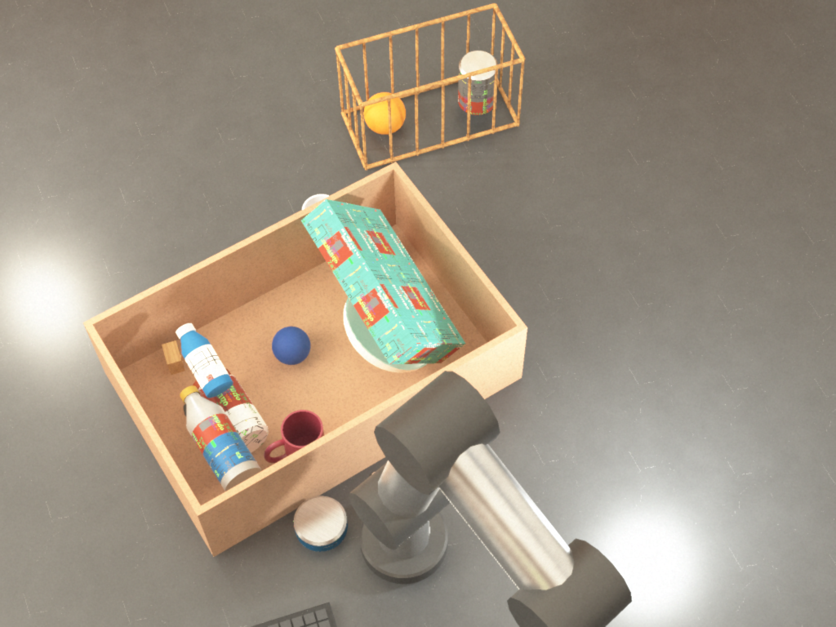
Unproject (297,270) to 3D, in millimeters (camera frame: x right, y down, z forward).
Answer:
(-216, -77, 2404)

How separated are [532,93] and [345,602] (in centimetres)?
108.7

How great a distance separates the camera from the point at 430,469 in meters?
1.62

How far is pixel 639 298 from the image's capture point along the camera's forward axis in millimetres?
2389

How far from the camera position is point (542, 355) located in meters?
2.33

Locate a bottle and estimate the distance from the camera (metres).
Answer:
(218, 440), 2.108 metres

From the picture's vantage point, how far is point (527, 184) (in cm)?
252.3

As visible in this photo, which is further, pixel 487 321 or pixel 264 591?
pixel 487 321

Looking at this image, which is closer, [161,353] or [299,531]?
[299,531]

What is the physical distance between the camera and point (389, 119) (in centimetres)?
244.2

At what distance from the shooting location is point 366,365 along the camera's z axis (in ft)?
7.62

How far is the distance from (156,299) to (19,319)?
318 millimetres

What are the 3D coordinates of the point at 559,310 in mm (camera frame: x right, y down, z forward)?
(251, -5, 2378)

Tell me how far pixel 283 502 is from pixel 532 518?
0.60 metres

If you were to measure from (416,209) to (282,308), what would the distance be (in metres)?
0.30

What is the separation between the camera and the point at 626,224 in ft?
8.11

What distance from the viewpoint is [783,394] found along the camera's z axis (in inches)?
90.02

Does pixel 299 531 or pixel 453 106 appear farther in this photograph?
pixel 453 106
